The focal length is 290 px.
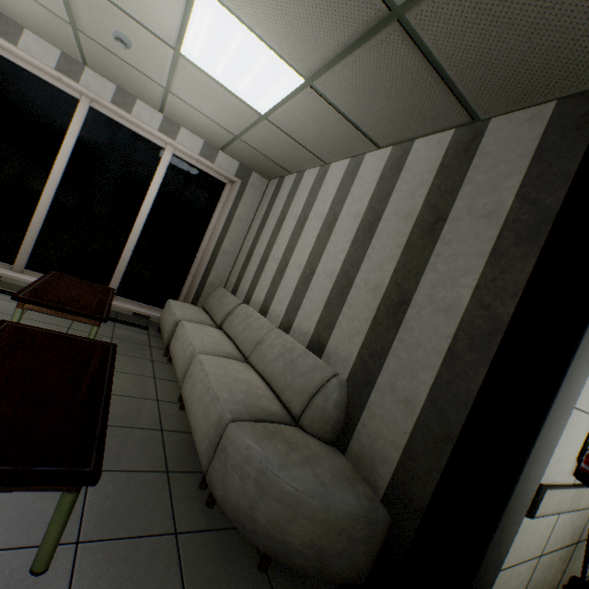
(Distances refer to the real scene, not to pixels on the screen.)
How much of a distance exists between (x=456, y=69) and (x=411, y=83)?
1.04ft

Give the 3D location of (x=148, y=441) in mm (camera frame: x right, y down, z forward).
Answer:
(-1192, 1199, 2406)

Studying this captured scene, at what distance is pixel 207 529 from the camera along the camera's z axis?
6.11 ft

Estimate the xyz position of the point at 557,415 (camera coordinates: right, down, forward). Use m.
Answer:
(1.25, 0.58, 1.41)

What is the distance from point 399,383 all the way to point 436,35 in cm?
214

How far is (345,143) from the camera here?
321 centimetres

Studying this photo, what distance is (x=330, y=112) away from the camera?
9.21 feet

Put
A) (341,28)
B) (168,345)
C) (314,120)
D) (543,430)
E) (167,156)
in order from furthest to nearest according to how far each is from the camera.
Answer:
(167,156) → (168,345) → (314,120) → (341,28) → (543,430)

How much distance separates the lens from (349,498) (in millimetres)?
1731

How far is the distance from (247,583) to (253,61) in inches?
148

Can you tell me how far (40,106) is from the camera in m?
4.07

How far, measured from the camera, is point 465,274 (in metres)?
1.90

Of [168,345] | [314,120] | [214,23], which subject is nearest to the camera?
[214,23]

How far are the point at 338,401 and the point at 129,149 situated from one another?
4900 millimetres

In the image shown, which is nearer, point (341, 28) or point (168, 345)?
point (341, 28)

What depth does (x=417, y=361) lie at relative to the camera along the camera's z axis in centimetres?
197

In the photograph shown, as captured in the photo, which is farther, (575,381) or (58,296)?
(58,296)

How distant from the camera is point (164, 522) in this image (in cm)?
179

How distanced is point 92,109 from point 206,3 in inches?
128

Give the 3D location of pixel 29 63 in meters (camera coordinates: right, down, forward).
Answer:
(-3.48, -3.03, 3.87)

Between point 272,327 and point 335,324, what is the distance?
1.02 metres

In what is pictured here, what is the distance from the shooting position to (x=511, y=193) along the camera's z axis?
183cm

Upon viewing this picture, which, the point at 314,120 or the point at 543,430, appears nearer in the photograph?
the point at 543,430
